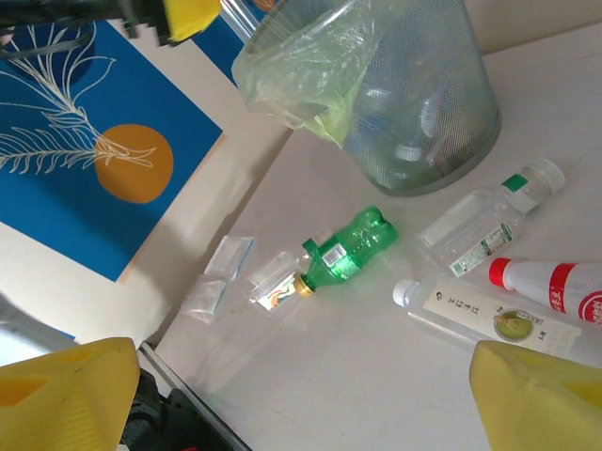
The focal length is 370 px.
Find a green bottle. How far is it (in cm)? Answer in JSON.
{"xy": [345, 253], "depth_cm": 49.0}
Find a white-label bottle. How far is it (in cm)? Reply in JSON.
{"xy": [463, 312], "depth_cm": 33.3}
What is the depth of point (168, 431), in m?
0.493
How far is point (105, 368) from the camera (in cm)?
8.1
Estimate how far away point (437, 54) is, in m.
0.393
